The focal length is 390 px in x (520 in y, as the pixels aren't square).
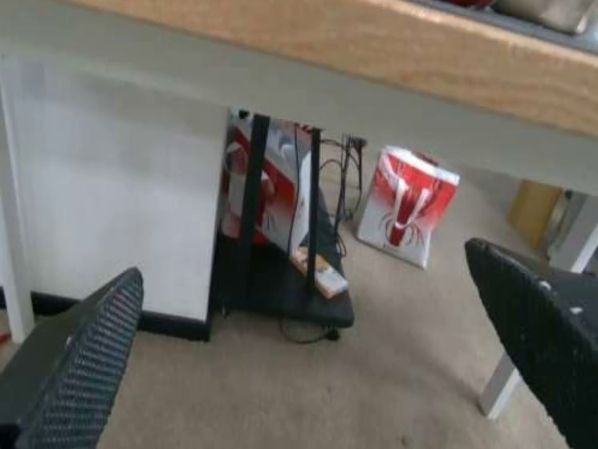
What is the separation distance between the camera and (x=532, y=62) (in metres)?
0.154

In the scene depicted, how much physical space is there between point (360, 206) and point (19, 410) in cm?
180.3

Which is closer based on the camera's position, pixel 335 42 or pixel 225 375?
pixel 335 42

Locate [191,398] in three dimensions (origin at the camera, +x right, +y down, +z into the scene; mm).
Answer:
(-250, 305, 890)

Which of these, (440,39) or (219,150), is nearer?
(440,39)

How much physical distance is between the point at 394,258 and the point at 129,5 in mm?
1542

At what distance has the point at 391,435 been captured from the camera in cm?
97.1

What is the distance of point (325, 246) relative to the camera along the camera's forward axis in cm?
135.4

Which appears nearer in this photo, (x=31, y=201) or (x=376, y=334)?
(x=31, y=201)

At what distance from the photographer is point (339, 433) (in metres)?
0.935

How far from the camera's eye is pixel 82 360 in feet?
0.267

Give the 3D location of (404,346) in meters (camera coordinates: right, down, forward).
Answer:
(0.324, 0.283, 1.226)

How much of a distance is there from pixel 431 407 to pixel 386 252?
60.5cm

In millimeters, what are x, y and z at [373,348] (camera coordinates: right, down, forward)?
(221, 279, 1181)

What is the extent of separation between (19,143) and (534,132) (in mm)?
928

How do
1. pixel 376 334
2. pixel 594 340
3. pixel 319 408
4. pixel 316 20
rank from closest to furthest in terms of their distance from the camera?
pixel 594 340, pixel 316 20, pixel 319 408, pixel 376 334

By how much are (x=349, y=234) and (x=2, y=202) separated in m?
1.208

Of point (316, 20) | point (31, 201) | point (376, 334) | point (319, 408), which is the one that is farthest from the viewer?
point (376, 334)

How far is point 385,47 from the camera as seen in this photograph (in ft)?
0.483

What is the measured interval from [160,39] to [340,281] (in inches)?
42.98

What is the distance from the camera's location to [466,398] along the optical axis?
113.4 centimetres

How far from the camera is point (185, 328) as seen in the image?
0.999 metres

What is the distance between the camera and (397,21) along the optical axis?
0.145 meters
